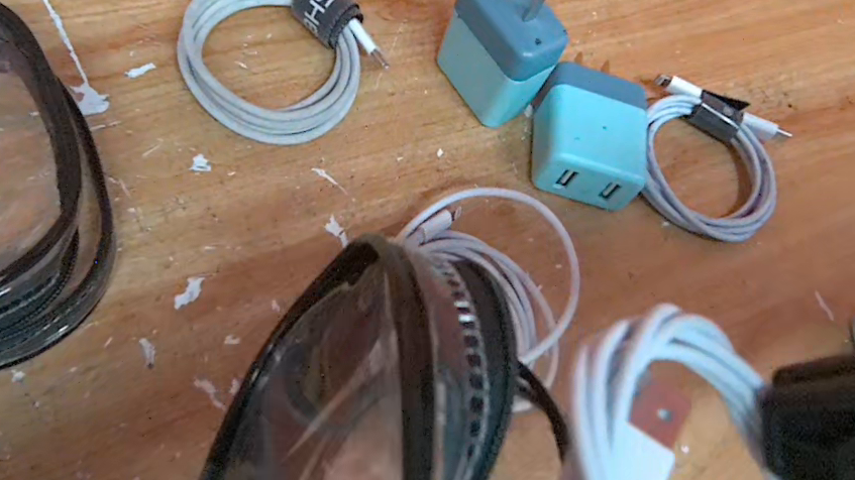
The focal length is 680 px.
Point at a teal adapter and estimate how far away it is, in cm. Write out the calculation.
Location: (508, 37)
Endpoints: (448, 79), (548, 7)
Size in pixels = √((548 − 448)² + (79 − 7)²) = 123 px
True size ≈ 4.8 cm
Depth = focal length × true size / size in pixels = 680 × 4.8 / 123 = 26.5 cm
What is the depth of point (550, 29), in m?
0.254
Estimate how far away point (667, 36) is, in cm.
34.1
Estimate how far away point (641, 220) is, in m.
0.279
